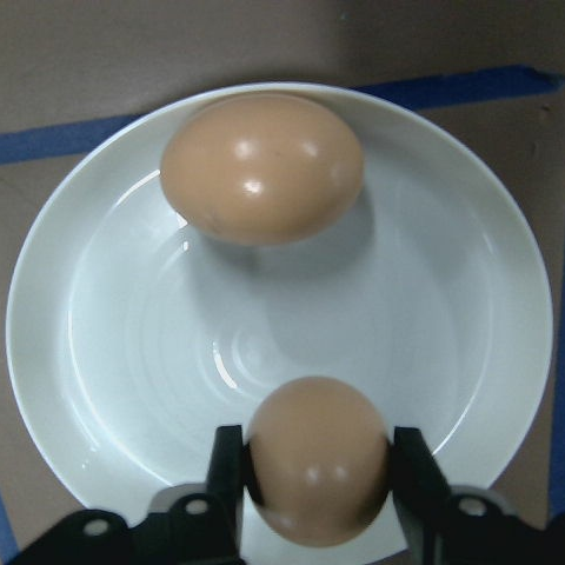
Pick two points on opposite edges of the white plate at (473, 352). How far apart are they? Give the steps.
Physical size: about 17.8 cm
Opposite edges: (6, 321), (544, 269)
Size in the image = sqrt((544 - 6)^2 + (321 - 269)^2) = 541 px
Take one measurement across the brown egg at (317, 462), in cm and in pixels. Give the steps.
Physical size: about 3.6 cm
Opposite edges: (248, 460), (387, 464)
Size in the image = sqrt((387 - 248)^2 + (464 - 460)^2) = 139 px
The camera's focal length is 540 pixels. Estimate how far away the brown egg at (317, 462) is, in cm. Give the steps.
Distance = focal length * physical size / size in the image = 540 * 3.6 / 139 = 14.0 cm
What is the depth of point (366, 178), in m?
0.177
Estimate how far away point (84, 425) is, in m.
0.209
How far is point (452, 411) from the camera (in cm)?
20.7
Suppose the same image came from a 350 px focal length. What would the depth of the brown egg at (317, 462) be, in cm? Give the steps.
Distance = focal length * physical size / size in the image = 350 * 3.6 / 139 = 9.1 cm
